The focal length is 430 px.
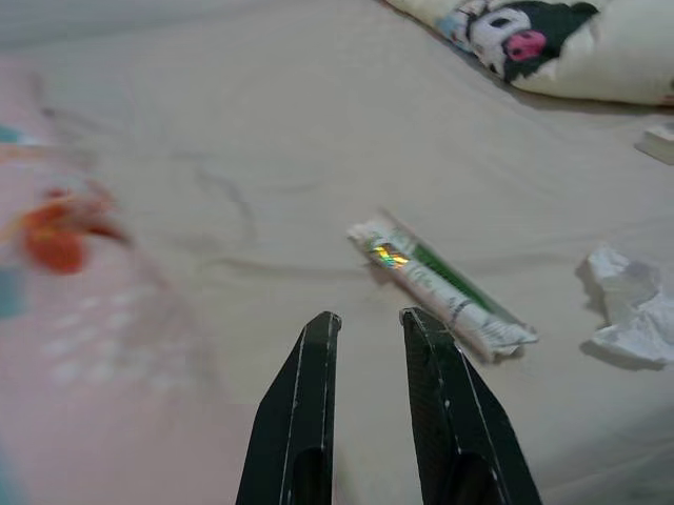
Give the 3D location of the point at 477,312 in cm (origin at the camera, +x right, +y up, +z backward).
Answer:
(8.6, -3.8, -26.7)

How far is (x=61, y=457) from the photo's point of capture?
0.435 ft

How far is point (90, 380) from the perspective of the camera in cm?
14.9

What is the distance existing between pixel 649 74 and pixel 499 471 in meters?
0.517

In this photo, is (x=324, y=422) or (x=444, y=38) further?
(x=444, y=38)

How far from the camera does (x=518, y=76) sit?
49.9 cm

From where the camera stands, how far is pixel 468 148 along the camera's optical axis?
1.411ft

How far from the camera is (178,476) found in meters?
0.144

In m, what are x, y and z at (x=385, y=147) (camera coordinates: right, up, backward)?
(0.048, 0.106, -0.440)

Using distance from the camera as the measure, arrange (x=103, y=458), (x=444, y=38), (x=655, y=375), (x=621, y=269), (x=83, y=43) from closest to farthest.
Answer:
1. (x=103, y=458)
2. (x=655, y=375)
3. (x=621, y=269)
4. (x=444, y=38)
5. (x=83, y=43)

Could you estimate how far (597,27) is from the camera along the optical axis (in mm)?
438

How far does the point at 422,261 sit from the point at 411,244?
0.059 ft

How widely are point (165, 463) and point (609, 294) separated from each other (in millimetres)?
281

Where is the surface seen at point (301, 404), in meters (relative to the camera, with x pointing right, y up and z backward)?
(-0.006, -0.026, -0.074)

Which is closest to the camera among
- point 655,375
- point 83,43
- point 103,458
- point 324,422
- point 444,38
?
point 324,422

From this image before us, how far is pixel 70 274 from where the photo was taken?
0.578ft

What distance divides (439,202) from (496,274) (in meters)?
0.089

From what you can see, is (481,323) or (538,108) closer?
(481,323)

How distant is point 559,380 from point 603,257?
107 mm

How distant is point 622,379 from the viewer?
25.1 centimetres

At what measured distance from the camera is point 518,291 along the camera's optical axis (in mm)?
297

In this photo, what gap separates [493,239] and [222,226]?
0.221m

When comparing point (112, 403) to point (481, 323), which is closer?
point (112, 403)
